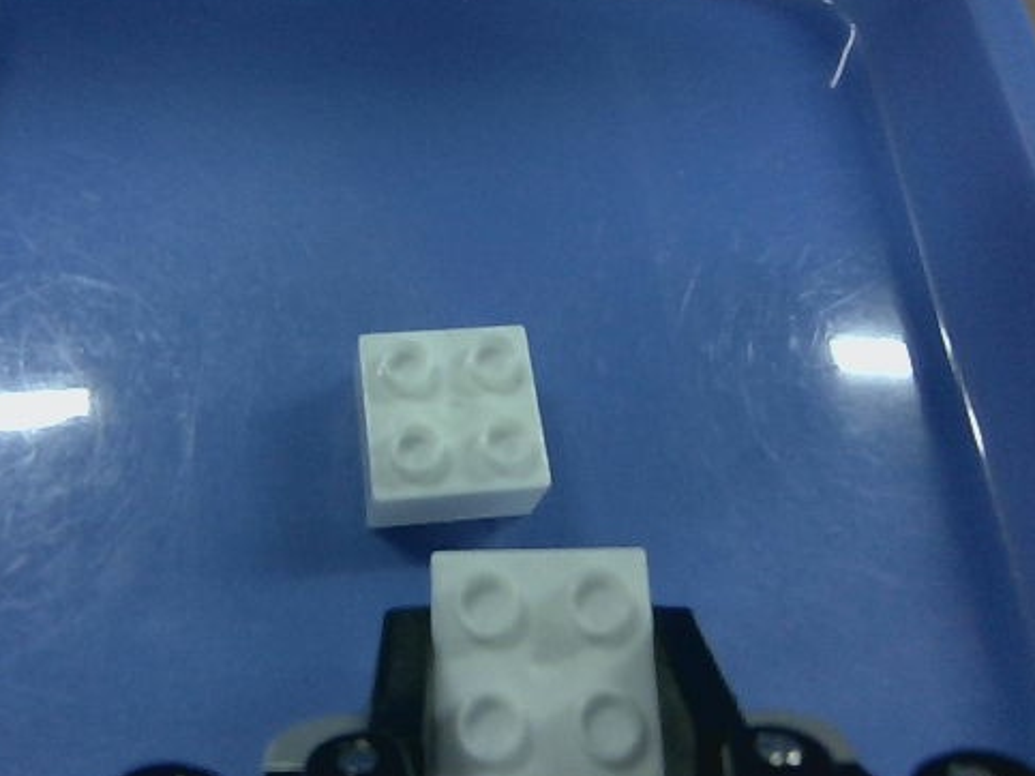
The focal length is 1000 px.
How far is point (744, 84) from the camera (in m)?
0.254
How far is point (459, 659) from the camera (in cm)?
13.9
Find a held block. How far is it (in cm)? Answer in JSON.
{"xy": [541, 665], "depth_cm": 14.0}
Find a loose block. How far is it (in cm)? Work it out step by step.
Location: (455, 423)
Edge pixels: (449, 331), (460, 519)
Apparent size = sqrt((460 - 449)**2 + (519 - 331)**2) = 188 px
True size ~ 3.5 cm
Distance = focal length * true size / apparent size = 1000 * 3.5 / 188 = 18.6 cm
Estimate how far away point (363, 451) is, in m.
0.184
